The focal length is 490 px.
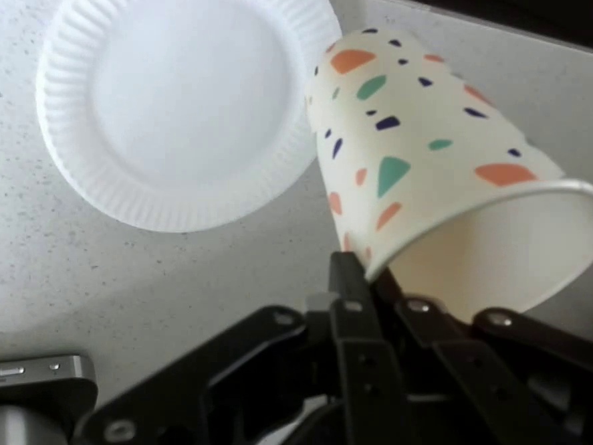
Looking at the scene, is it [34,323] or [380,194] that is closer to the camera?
[380,194]

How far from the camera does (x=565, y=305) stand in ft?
3.183

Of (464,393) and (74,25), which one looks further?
(74,25)

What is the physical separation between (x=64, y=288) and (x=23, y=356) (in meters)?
0.090

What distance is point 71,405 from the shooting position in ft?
1.483

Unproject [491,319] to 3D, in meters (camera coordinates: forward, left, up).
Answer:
(0.122, -0.047, -0.024)

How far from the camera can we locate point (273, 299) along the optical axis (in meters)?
0.557

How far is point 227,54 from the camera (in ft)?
1.152

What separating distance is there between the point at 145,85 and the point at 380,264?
0.255 m

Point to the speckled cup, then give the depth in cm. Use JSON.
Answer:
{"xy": [415, 148], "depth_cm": 15.7}

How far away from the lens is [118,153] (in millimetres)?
359

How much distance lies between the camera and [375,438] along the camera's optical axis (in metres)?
0.075

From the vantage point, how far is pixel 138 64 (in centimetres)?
32.7

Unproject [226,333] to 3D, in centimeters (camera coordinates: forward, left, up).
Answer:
(11.3, 1.6, -2.6)

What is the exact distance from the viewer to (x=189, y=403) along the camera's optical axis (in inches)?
3.52

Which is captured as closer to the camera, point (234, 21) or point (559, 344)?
point (559, 344)

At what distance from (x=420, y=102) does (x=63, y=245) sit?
1.043 feet

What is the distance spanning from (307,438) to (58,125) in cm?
30.3
